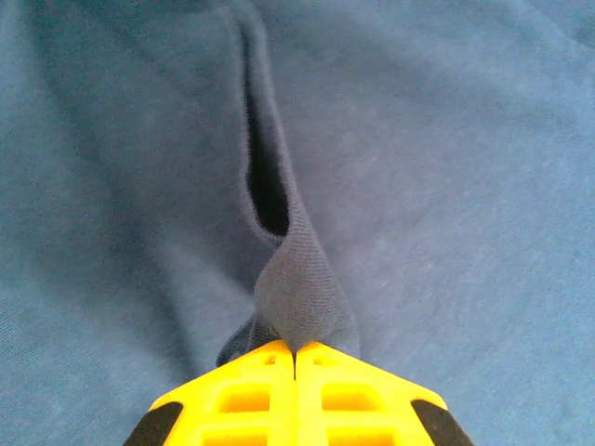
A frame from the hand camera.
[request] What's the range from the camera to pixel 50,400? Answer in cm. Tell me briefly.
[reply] From the lens, pixel 50,400 is about 12.1 centimeters away.
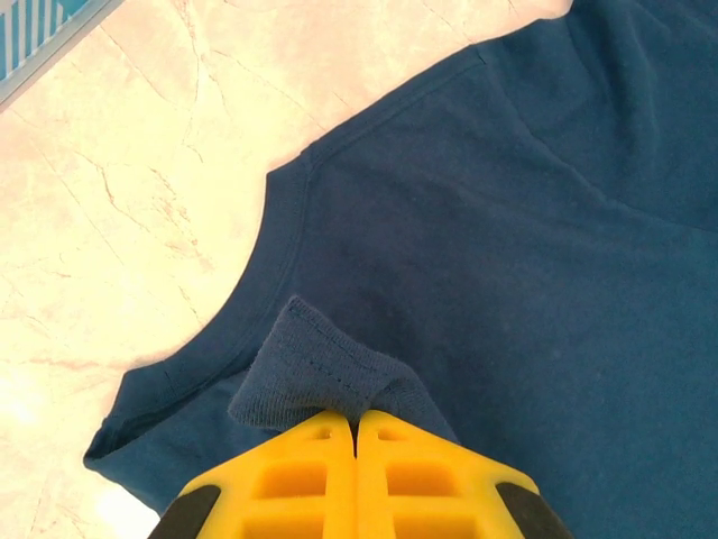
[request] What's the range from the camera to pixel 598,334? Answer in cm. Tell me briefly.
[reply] From the lens, pixel 598,334 is about 24.7 centimeters away.
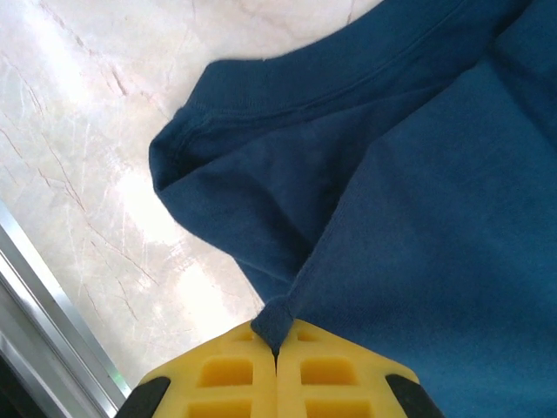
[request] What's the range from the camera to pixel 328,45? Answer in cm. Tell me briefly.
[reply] From the lens, pixel 328,45 is about 14.9 centimeters away.
